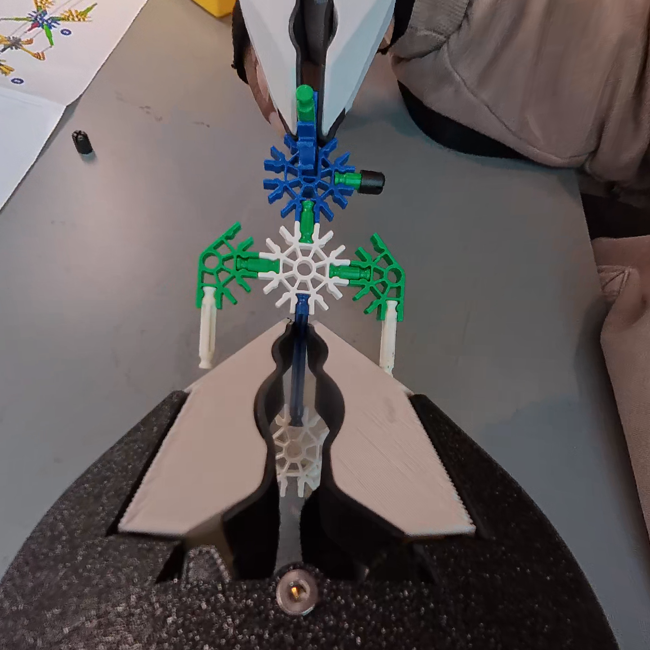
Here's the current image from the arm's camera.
The camera sees the spot at pixel (451,649) at a depth of 4 centimeters.
Comparing the spot at pixel (386,18) and the spot at pixel (106,501), the smaller distance from the camera belongs to the spot at pixel (106,501).
The spot at pixel (564,360) sits 25 centimeters from the camera.
The spot at pixel (339,180) appears at a camera distance of 16 centimeters.
Measured from the camera, the spot at pixel (171,52) is 29 centimeters away.
In camera coordinates, the spot at pixel (424,293) has a depth of 25 centimeters.
